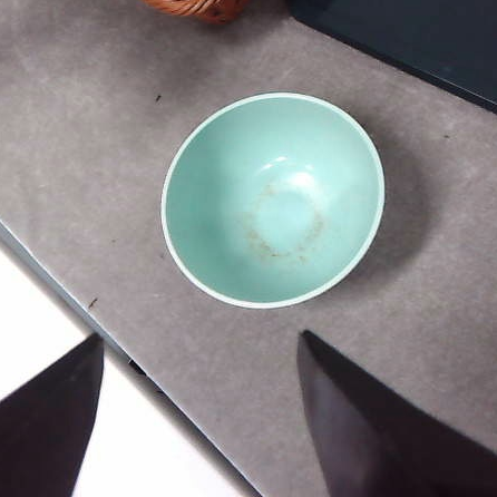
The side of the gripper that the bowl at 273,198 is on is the right.
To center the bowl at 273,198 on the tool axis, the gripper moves 0.048 m to the right and 0.027 m down.
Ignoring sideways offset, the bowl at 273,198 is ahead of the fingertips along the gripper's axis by 0.204 m.
